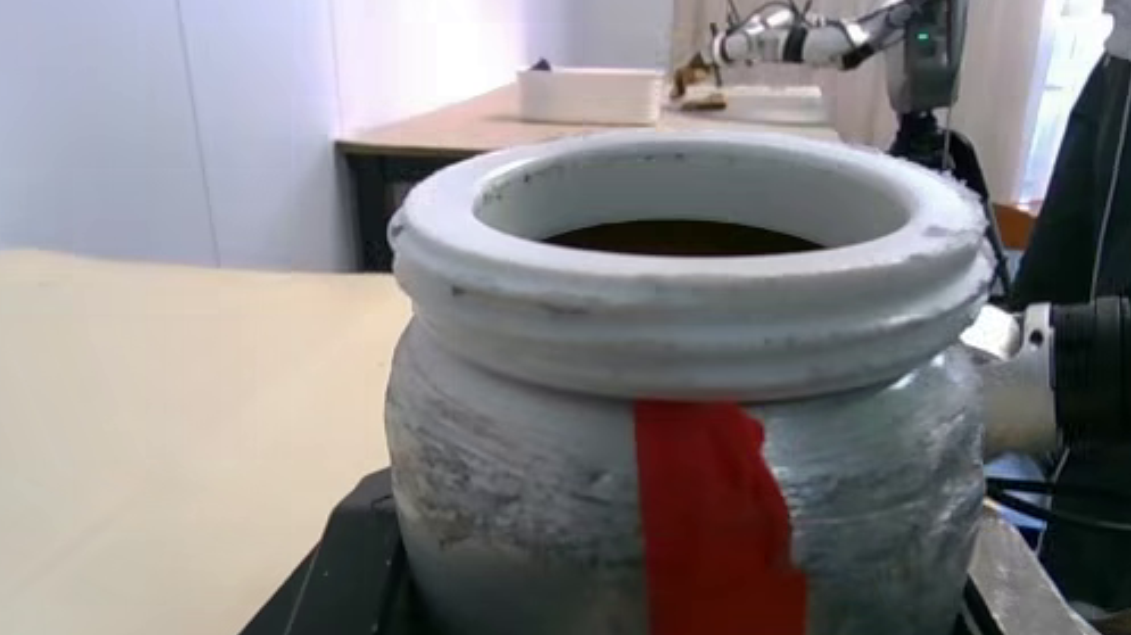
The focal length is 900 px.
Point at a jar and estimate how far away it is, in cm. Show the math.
Location: (699, 629)
Edges: (408, 550), (968, 550)
Size in the image = 968 − 408 = 560 px
True size ≈ 4.0 cm
Depth = focal length × true size / size in the image = 900 × 4.0 / 560 = 6.4 cm
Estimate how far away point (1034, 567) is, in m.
0.071
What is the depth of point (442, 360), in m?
0.061
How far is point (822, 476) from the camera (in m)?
0.056
